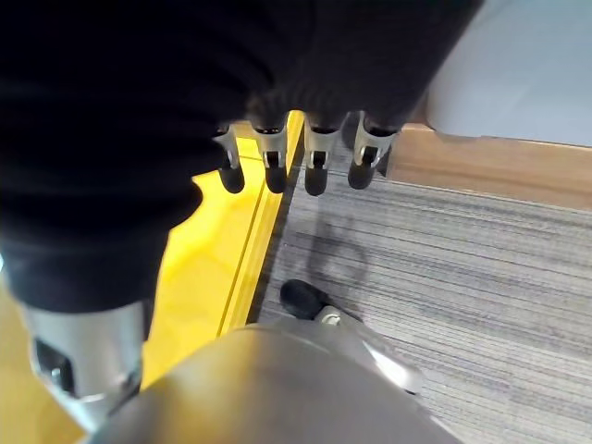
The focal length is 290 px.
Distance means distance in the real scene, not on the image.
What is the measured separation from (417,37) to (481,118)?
1.396 ft

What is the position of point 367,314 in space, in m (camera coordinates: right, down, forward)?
(0.167, 0.152, 0.566)

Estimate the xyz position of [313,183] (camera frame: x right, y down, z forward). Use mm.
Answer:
(22, -38, 207)

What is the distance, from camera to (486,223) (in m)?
0.56

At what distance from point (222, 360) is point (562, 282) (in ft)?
2.04

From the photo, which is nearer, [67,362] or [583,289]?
[67,362]

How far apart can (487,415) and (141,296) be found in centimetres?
62.7

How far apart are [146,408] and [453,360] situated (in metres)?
0.55

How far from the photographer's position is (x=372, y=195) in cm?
61.2

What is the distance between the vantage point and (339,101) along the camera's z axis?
91mm

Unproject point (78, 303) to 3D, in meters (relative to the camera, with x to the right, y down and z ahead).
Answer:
(-0.063, 0.021, 0.090)

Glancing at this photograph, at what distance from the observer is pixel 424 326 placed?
54.1 cm

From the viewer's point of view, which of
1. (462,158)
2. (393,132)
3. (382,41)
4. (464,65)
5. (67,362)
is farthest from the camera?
(462,158)

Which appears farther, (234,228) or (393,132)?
(234,228)

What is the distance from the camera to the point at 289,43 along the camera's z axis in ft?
0.22

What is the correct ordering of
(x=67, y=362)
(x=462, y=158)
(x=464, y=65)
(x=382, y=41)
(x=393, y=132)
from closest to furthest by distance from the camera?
(x=382, y=41), (x=67, y=362), (x=393, y=132), (x=464, y=65), (x=462, y=158)

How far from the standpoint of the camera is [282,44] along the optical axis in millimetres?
67

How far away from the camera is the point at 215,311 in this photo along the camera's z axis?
37.5cm

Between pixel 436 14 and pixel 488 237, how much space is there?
600 mm

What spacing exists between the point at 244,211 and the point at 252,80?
329 millimetres

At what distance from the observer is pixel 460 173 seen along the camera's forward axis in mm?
537

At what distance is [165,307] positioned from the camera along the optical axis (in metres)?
0.39

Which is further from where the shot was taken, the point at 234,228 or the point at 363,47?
the point at 234,228
